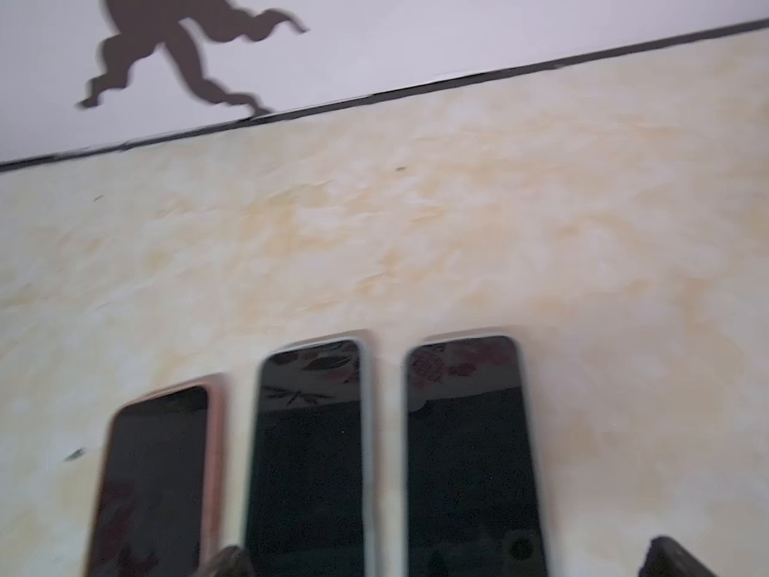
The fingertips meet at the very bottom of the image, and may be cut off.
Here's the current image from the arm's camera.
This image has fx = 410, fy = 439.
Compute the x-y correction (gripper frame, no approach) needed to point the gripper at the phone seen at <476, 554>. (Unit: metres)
right: 0.017 metres and down: 0.091 metres

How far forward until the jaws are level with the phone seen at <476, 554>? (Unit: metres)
0.068 metres

